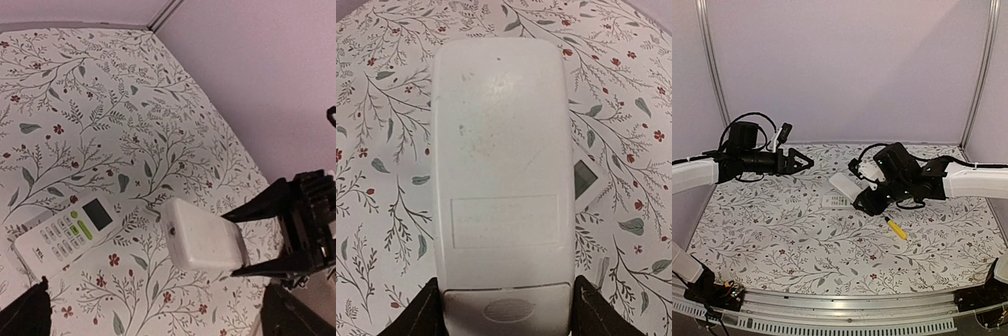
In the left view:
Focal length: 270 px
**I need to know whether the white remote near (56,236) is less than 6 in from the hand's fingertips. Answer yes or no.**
No

